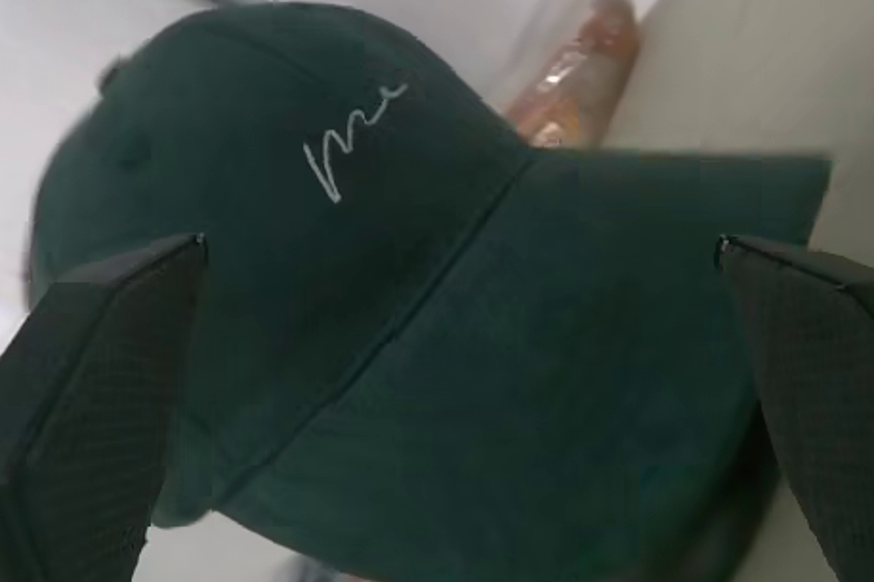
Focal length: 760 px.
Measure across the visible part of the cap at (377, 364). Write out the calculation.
Physical size ≈ 13.3 cm
Opposite edges: (316, 558), (465, 85)
Size in the image = √((465 - 316)² + (558 - 85)²) = 496 px
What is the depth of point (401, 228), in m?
0.184
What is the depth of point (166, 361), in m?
0.088
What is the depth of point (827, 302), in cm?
7.8
